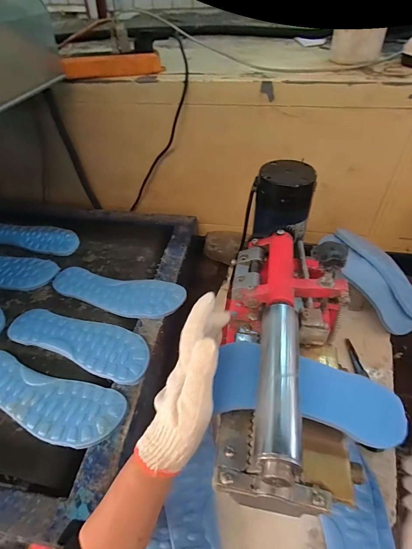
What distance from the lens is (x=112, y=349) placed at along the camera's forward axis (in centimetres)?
48.1

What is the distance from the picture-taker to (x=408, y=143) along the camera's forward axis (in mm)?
564

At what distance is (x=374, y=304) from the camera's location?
1.887 ft

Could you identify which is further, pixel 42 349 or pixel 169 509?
pixel 42 349

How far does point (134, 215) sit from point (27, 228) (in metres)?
0.24

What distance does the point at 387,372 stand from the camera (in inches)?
22.01

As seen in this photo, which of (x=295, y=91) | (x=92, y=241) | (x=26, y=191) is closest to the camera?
(x=295, y=91)

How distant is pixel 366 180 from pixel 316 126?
152 mm

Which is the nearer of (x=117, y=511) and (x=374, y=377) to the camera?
(x=117, y=511)

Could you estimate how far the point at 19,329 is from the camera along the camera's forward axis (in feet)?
1.70

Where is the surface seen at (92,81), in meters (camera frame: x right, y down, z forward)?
(-0.212, -0.360, 0.592)

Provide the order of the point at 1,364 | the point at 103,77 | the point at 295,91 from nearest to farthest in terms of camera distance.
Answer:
1. the point at 1,364
2. the point at 295,91
3. the point at 103,77

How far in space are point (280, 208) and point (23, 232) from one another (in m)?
0.56

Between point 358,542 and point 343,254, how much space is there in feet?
1.17

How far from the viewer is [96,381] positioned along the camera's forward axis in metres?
0.47

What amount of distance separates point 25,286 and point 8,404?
0.773ft

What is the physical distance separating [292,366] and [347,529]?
0.27m

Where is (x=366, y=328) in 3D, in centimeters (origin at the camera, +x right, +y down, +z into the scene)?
(32.1, 10.7, 63.3)

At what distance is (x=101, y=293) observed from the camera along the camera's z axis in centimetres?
57.0

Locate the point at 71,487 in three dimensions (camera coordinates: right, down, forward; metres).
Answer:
(-0.153, 0.244, 0.363)

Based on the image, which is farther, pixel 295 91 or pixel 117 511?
pixel 295 91

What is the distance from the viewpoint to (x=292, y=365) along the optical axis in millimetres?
305

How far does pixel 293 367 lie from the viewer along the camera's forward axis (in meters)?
0.30
